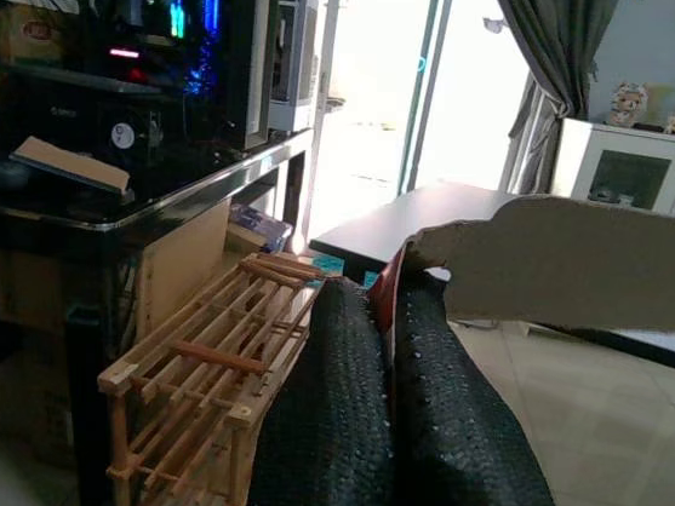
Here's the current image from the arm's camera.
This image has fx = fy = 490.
(1) depth from camera for the spot at pixel <62, 216>
(Unit: centimetres)
Solution: 72.2 centimeters
(2) Checking: how far is the spot at pixel <116, 361> from my camera right now? (Unit: centimetres)
Solution: 77.8 centimeters
(3) What's the distance from my viewpoint to the spot at pixel <251, 84>? (Unit: centimetres)
Solution: 119.7 centimeters
